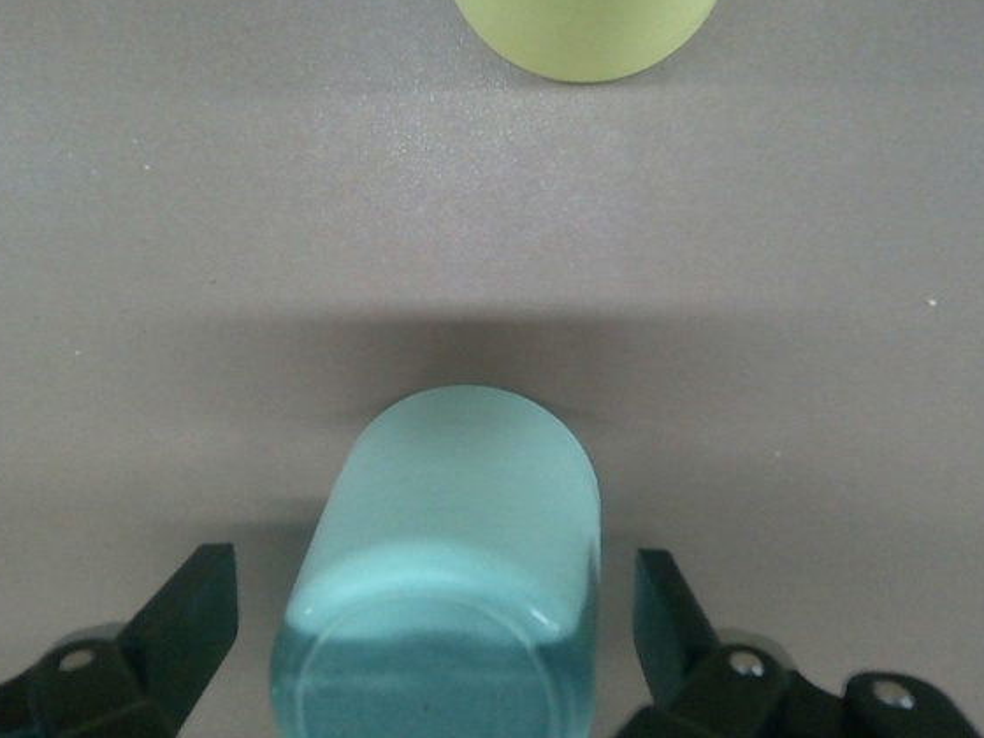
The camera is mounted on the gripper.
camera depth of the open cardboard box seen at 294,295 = Open cardboard box not visible.
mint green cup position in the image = 450,580
